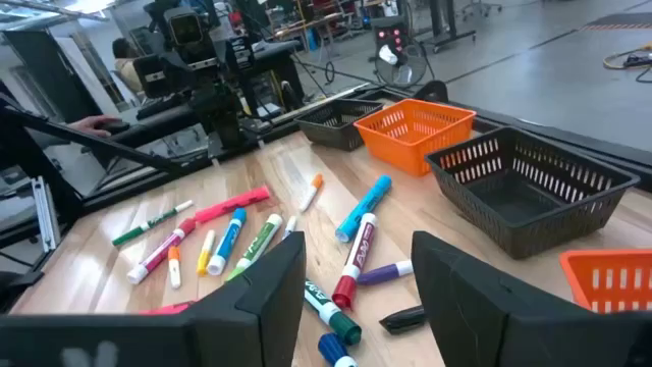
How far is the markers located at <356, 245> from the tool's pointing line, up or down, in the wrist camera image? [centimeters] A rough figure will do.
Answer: down 12
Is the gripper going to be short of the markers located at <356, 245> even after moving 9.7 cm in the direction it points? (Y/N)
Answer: Y
